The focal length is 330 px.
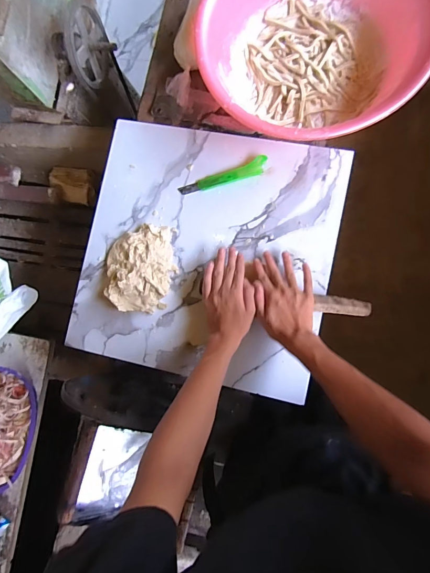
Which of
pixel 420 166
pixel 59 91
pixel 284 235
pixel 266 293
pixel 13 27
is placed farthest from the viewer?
pixel 420 166

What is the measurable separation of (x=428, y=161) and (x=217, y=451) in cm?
149.0

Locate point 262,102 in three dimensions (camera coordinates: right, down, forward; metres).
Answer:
(0.097, -0.381, 0.672)

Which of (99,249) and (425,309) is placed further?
(425,309)

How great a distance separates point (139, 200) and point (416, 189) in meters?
1.30

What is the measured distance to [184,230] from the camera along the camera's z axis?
0.67m

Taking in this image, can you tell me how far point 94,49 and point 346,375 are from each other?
1.03 m

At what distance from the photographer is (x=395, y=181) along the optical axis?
1.41 meters

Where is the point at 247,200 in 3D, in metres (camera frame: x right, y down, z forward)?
(0.065, -0.174, 0.656)

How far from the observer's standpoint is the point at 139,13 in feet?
5.58

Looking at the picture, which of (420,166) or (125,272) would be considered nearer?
(125,272)

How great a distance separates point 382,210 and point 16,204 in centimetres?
143.0

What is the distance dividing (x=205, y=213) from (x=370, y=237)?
3.386 feet

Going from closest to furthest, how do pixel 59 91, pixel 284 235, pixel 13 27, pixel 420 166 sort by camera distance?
pixel 284 235 → pixel 13 27 → pixel 59 91 → pixel 420 166

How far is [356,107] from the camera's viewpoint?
0.65 metres

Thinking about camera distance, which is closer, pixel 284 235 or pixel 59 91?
pixel 284 235

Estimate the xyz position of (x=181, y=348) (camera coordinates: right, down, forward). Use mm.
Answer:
(-66, 120, 651)

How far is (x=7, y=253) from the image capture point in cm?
111.7

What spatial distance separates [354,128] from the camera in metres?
0.54

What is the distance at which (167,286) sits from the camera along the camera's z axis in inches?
25.80

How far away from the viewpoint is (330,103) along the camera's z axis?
657 mm

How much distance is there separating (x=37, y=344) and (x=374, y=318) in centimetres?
132.4

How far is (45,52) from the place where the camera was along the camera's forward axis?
870 mm
